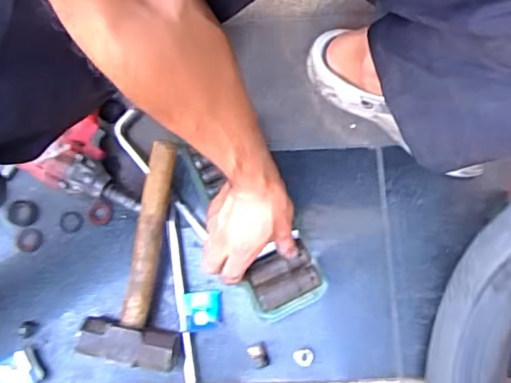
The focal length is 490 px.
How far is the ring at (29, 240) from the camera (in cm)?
66.0
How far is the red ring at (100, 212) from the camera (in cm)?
66.0
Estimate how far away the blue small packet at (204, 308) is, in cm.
61.3
